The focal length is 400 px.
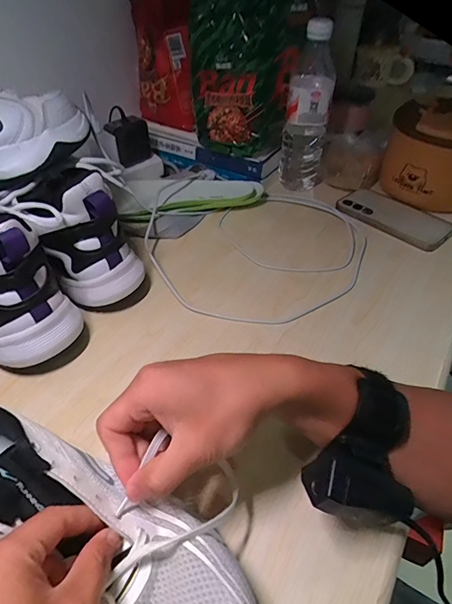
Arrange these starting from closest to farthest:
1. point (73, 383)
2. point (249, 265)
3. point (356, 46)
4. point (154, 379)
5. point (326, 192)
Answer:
point (154, 379)
point (73, 383)
point (249, 265)
point (326, 192)
point (356, 46)

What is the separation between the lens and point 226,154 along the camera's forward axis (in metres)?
0.651

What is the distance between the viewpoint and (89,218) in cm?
38.2

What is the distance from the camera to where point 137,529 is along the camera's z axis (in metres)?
0.241

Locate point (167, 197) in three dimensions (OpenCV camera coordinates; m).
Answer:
(-0.090, -0.161, 0.618)

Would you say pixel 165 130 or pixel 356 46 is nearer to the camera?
pixel 165 130

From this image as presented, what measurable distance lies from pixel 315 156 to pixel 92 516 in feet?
1.958

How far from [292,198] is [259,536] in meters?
0.494

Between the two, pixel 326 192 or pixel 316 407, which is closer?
pixel 316 407

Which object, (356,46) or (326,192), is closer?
(326,192)

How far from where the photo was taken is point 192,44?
23.05 inches

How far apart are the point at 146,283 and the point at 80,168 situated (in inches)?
5.58

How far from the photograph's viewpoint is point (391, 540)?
28.5 centimetres

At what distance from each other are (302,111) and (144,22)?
275 millimetres

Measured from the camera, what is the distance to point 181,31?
610 millimetres

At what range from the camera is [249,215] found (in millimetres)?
595

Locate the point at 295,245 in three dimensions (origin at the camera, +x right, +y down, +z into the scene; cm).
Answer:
(9.5, -7.7, 54.8)

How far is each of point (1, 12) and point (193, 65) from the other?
0.257 meters

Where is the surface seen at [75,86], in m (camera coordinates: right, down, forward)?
(-0.229, -0.327, 0.605)

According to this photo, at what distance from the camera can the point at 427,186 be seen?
56.9 centimetres

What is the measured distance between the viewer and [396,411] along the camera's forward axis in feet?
0.886

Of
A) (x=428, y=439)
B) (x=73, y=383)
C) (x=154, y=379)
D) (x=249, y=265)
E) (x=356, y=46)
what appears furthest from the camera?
(x=356, y=46)

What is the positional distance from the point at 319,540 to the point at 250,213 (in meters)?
0.435
